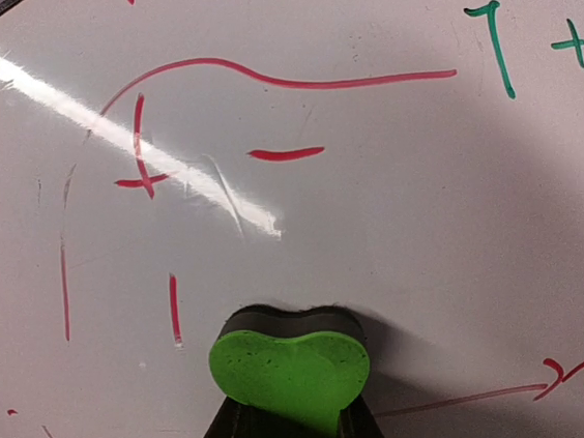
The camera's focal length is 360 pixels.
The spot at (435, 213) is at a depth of 9.0 cm.
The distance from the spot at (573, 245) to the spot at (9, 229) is 19.1 cm.
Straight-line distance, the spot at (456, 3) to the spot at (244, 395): 12.0 cm.
